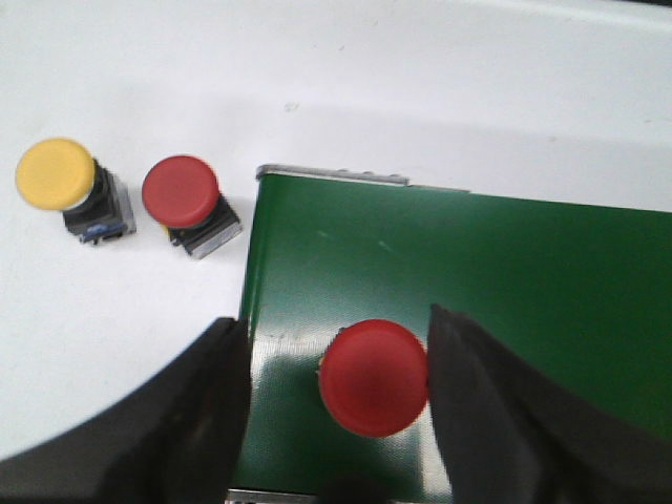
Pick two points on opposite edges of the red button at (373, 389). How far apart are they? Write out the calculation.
Physical size ≈ 3.1 cm
Edge pixels: (373, 319), (373, 438)
Size in pixels = 438 - 319 = 119 px
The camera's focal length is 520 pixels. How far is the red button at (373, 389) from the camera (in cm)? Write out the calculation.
Depth = focal length × physical size / size in pixels = 520 × 3.1 / 119 = 13.5 cm
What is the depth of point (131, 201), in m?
0.337
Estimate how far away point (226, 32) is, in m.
0.368
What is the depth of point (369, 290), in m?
0.257
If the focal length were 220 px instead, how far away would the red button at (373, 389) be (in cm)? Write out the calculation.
Depth = focal length × physical size / size in pixels = 220 × 3.1 / 119 = 5.7 cm
